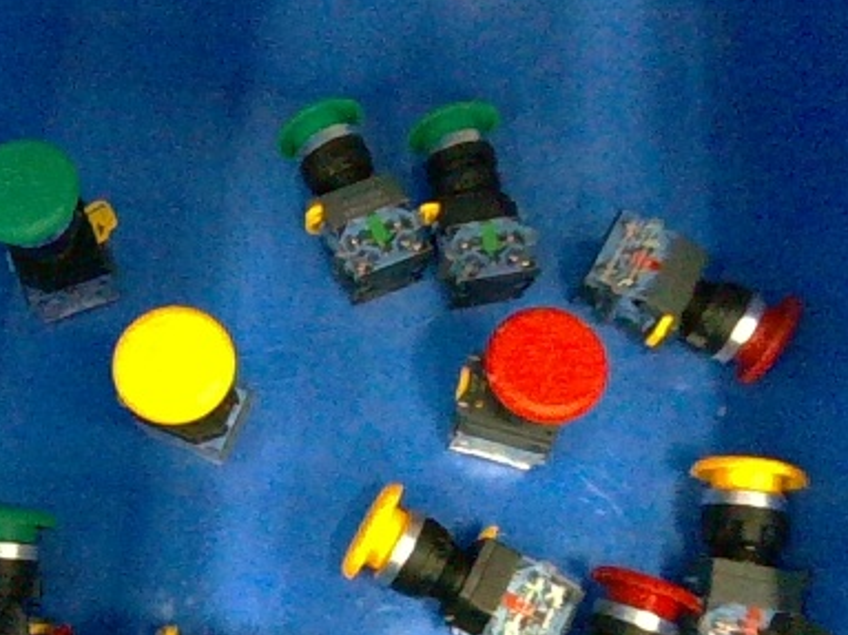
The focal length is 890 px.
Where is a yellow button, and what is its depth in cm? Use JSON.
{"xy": [176, 363], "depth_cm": 27.2}
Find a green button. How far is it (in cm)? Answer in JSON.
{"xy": [21, 193], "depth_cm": 28.5}
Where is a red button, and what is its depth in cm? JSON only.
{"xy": [545, 363], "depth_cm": 27.5}
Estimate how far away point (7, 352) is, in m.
0.347
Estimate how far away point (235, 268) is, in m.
0.365
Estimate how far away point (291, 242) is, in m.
0.369
